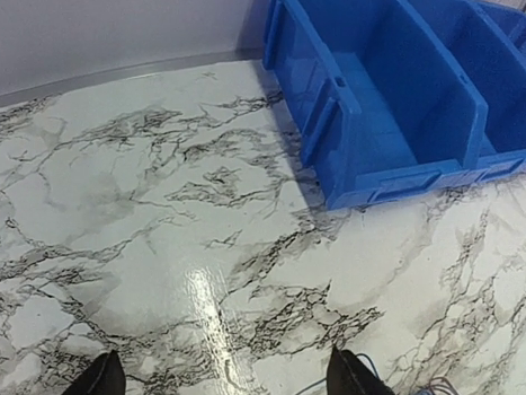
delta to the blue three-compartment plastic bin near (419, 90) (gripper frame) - 20.8 centimetres to the right, 1.7 centimetres up and 30.5 centimetres forward
